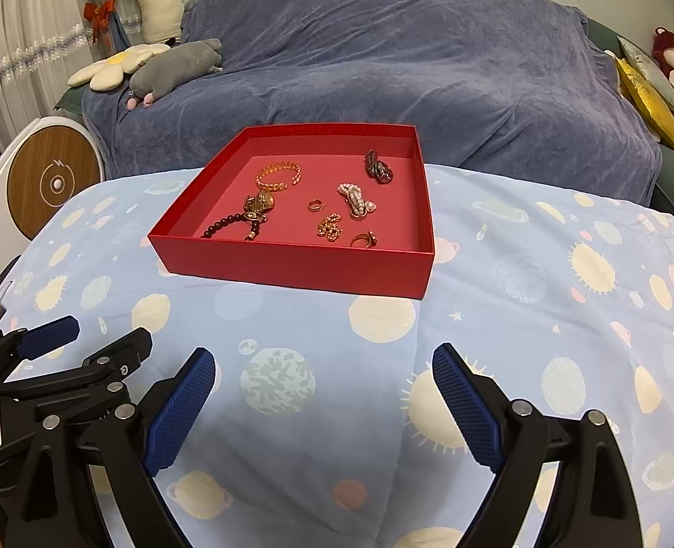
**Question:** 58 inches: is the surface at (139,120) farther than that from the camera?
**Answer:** no

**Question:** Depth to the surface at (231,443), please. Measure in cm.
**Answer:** 16.2 centimeters

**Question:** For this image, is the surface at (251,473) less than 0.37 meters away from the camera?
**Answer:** yes

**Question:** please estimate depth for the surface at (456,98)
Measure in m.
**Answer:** 0.656 meters

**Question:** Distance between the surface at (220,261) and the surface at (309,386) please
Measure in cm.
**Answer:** 12.5 centimeters

